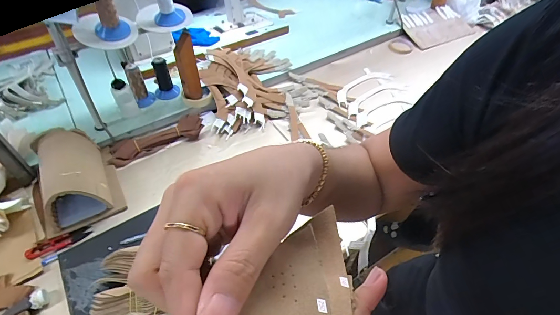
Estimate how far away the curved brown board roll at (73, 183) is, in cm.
70.4
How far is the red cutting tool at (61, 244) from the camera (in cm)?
65.9
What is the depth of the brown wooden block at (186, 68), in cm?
86.2
